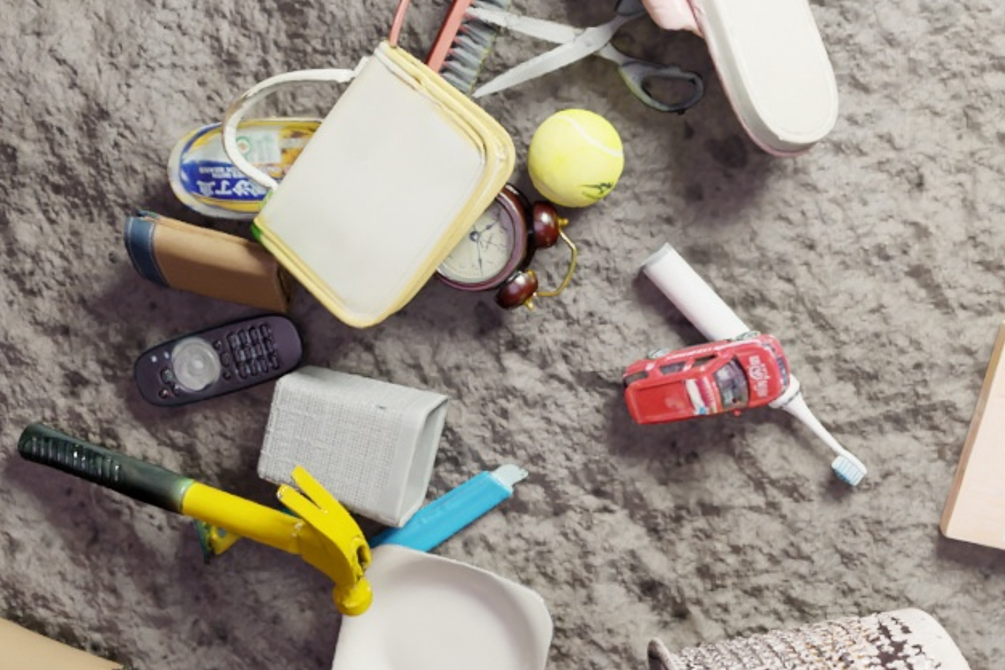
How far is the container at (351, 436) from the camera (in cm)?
108.0
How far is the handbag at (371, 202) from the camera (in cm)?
99.4
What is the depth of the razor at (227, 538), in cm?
113.4
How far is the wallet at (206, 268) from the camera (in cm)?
106.5
